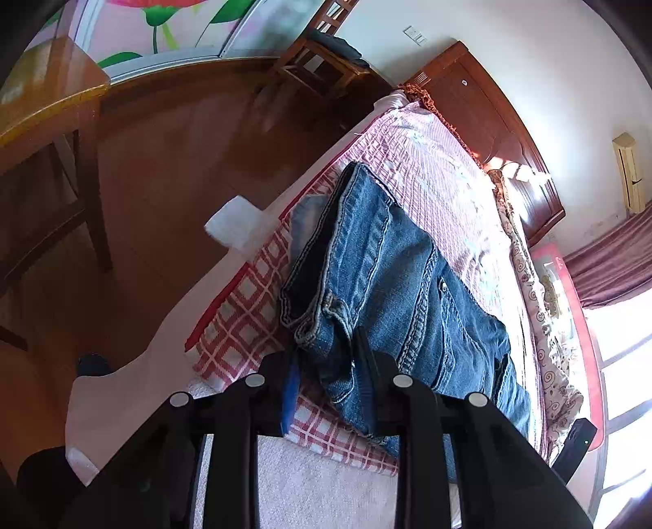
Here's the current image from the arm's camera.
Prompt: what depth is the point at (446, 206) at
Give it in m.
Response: Estimated at 0.381 metres.

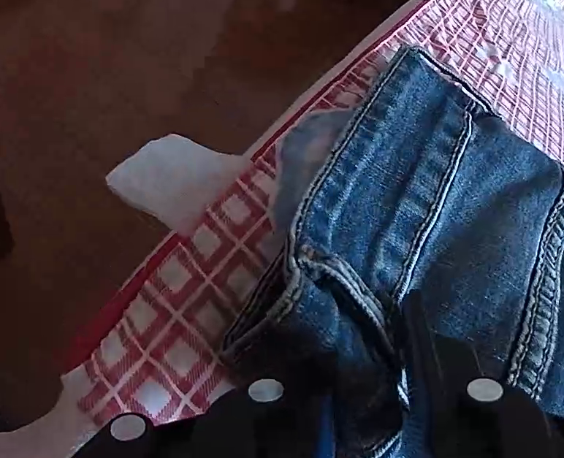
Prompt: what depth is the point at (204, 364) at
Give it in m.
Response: Estimated at 0.112 metres.

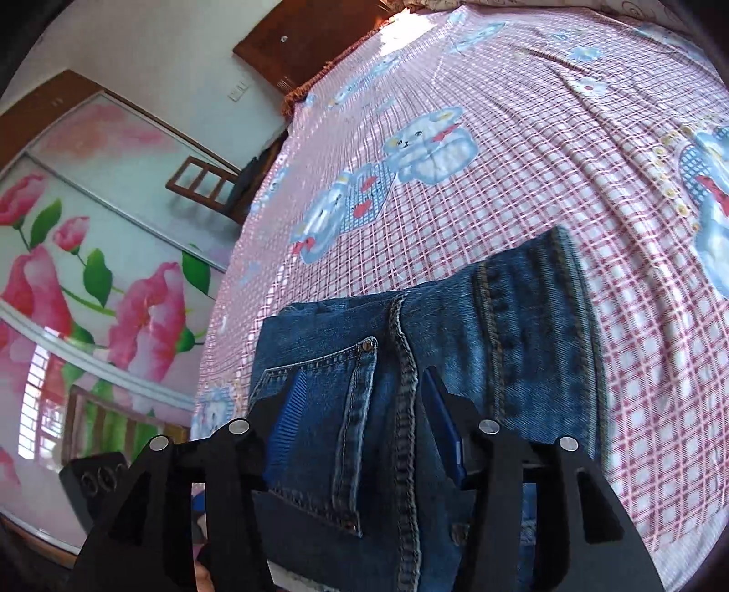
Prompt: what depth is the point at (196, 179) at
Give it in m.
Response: Estimated at 1.280 metres.

